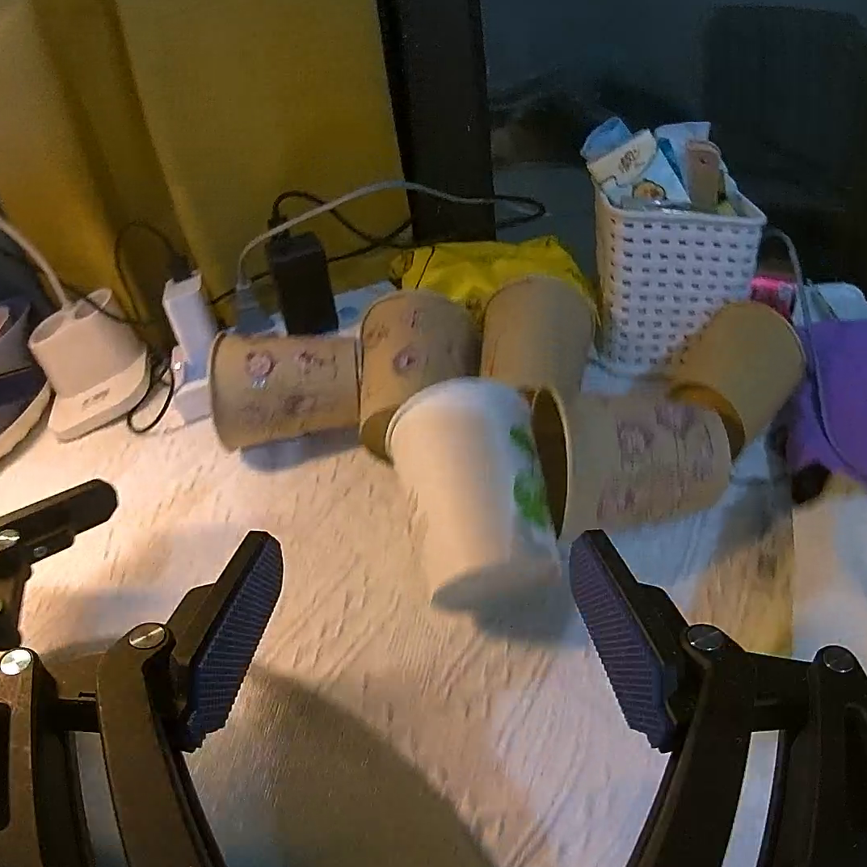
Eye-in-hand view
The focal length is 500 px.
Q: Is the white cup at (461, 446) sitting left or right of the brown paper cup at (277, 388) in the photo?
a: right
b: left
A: a
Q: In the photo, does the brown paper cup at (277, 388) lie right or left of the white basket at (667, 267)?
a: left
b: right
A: a
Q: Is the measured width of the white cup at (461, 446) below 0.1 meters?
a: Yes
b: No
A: a
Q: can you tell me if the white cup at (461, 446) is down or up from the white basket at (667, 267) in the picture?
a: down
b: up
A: a
